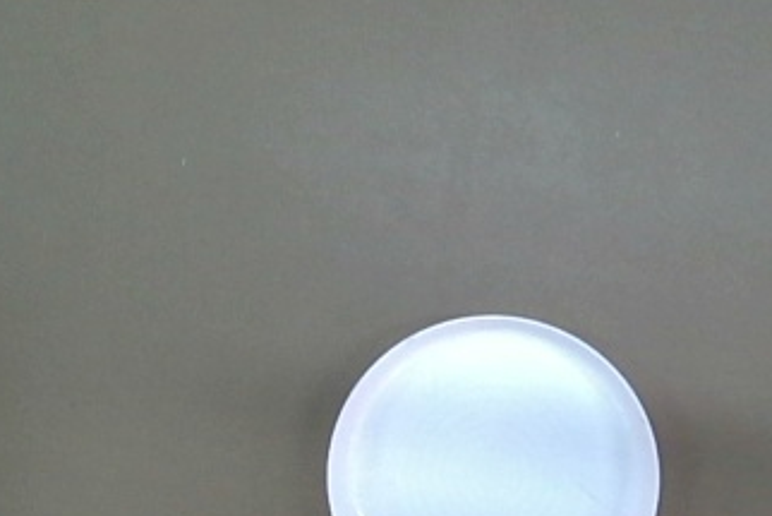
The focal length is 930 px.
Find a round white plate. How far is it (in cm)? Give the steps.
Location: (495, 450)
Endpoints: (329, 478), (658, 478)
Size in the image = 658 − 329 = 329 px
Actual size ≈ 18.4 cm
Depth = focal length × actual size / size in the image = 930 × 18.4 / 329 = 52.0 cm
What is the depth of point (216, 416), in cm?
53.8
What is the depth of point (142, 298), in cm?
53.0
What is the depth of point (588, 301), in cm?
52.1
